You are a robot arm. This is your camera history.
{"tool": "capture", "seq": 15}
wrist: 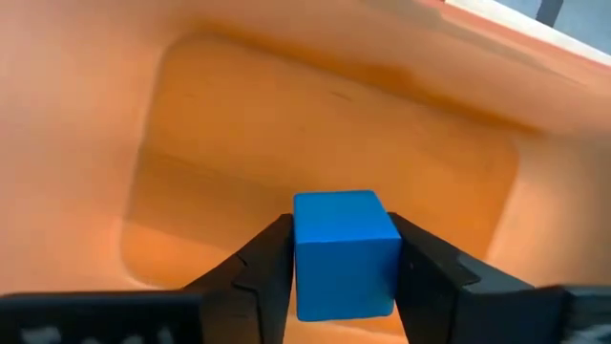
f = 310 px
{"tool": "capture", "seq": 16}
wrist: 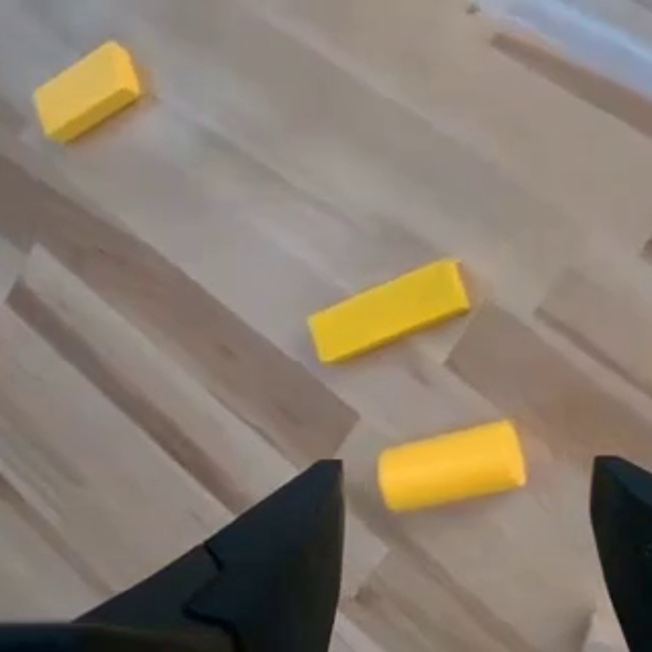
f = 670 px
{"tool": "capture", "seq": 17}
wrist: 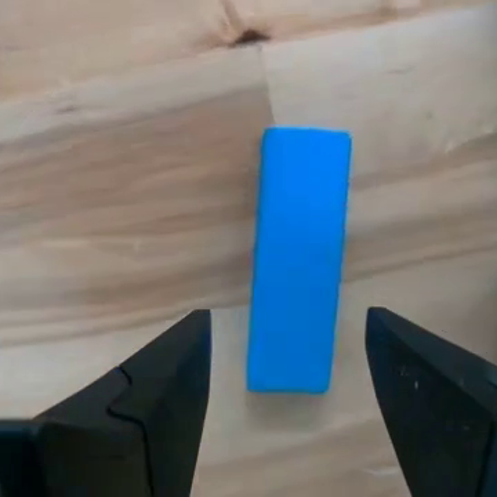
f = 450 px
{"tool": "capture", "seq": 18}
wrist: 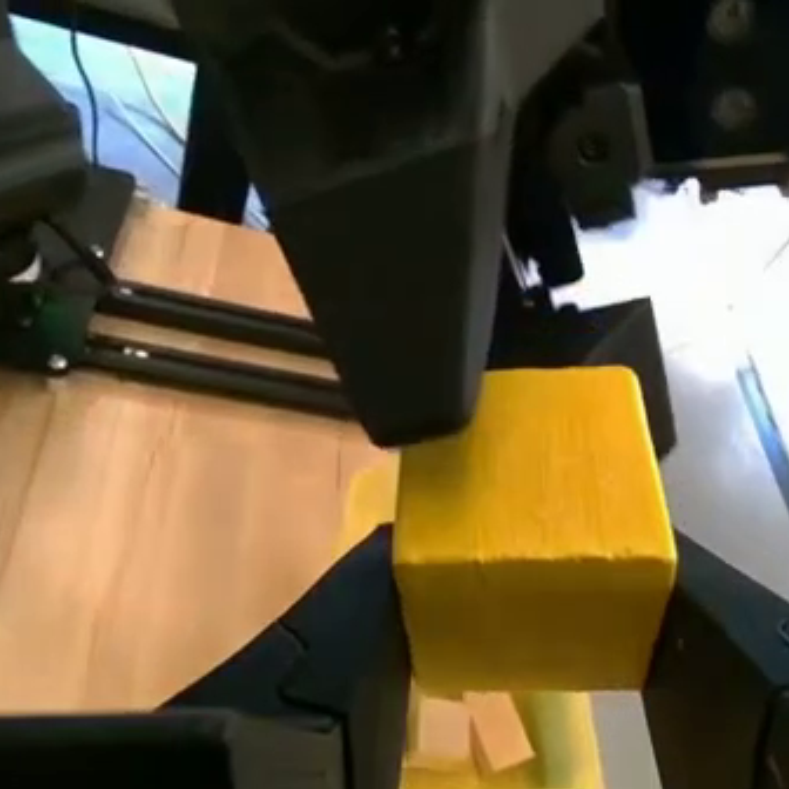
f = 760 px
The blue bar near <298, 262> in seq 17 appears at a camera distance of 13 cm.
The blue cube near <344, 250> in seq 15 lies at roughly 8 cm from the camera.
